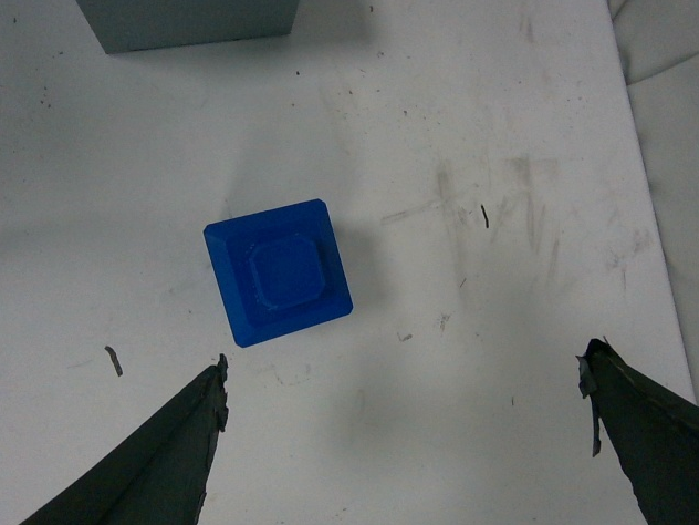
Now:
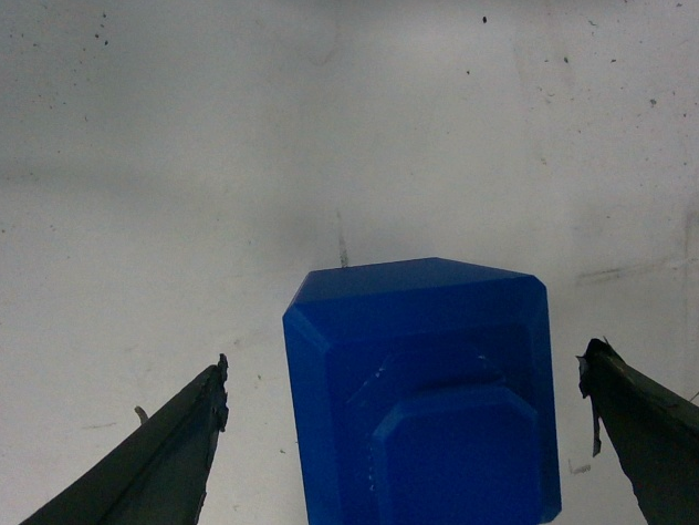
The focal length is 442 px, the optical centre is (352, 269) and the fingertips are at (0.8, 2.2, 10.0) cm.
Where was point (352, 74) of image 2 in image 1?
[220, 113]
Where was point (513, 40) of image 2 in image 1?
[317, 83]
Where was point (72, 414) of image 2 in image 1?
[57, 360]
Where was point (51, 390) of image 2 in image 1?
[38, 345]
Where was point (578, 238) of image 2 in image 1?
[377, 196]
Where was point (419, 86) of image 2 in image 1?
[264, 116]
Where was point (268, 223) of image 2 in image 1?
[180, 211]
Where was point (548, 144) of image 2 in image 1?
[348, 142]
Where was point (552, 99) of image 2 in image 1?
[346, 115]
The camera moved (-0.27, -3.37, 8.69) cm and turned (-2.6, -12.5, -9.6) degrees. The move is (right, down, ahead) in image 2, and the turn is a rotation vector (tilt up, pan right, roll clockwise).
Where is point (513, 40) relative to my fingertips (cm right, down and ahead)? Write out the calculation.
Match in image 1: (317, 83)
Lens distortion: small
With the camera's turn undone = (317, 83) rotated by (2.6, 12.5, 9.6) degrees = (448, 61)
Disparity in x = 448 - 513 = -65 px
Pixels from centre = 448 - 352 = 96 px
Depth = (focal length × move right - pixels from centre × move ahead) / disparity = (442 × (-0.27) - 96 × 8.69) / (-65) = (-119.34 - 834.24) / (-65) = -953.58 / (-65) = 14.7 cm
Right of the camera = (x - centre x) × depth / focal length = (513 - 352) × 14.7 / 442 = 5.4 cm
Down from the camera = (y - centre y) × depth / focal length = (40 - 269) × 14.7 / 442 = -7.6 cm
From the fingertips = (right, down, depth) - fingertips = (5.4, -7.6, 14.7) - (0.8, 2.2, 10.0) = (4.6, -9.8, 4.7) cm
Between the fingers? no
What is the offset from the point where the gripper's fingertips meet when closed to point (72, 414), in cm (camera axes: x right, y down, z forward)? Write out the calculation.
Match in image 1: (57, 360)
Lens distortion: small
With the camera's turn undone = (57, 360) rotated by (2.6, 12.5, 9.6) degrees = (173, 293)
Disparity in y = 293 - 414 = -121 px
Pixels from centre = 293 - 269 = 24 px
Depth = (focal length × move down - pixels from centre × move ahead) / disparity = (442 × (-3.37) - 24 × 8.69) / (-121) = (-1489.54 - 208.56) / (-121) = -1698.1 / (-121) = 14.0 cm
Right of the camera ≈ -9.0 cm
Down from the camera ≈ 4.7 cm
From the fingertips = (right, down, depth) - fingertips = (-9.0, 4.7, 14.0) - (0.8, 2.2, 10.0) = (-9.8, 2.5, 4.0) cm
Between the fingers? no
